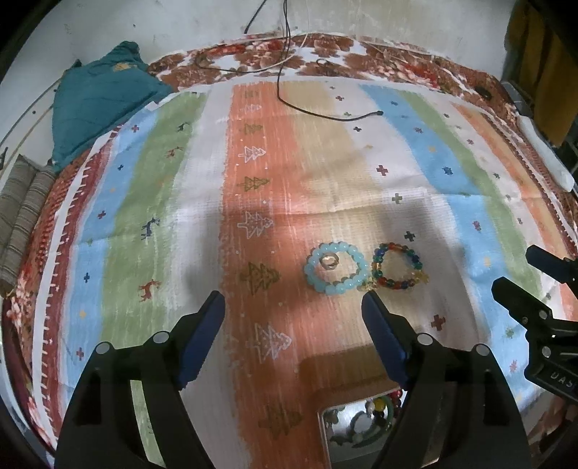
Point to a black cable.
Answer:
[343,119]

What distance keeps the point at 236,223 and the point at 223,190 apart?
0.056 metres

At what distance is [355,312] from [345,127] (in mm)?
309

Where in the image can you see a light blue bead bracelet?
(337, 268)

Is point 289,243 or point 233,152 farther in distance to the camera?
point 233,152

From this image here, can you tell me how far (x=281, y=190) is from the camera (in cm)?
28.2

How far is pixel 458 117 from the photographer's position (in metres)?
0.434

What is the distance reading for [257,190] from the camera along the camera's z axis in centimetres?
28.0

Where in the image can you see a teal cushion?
(98, 105)

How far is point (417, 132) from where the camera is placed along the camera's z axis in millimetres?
362

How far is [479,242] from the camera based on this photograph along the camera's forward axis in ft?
0.807

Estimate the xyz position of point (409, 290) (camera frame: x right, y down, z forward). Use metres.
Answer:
(0.132, 0.060, 0.222)

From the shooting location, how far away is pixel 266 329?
19.8 centimetres

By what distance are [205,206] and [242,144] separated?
5.09 inches

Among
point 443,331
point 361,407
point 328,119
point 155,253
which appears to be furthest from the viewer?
point 328,119

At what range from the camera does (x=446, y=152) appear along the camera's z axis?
1.114 feet

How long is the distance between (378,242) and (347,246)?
0.041 metres

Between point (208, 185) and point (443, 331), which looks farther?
point (208, 185)

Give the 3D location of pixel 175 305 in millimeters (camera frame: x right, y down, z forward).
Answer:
(-127, 73, 207)

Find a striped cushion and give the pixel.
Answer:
(18,217)

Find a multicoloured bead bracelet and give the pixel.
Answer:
(397,266)

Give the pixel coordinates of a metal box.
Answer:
(361, 433)

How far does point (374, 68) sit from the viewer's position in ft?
1.714
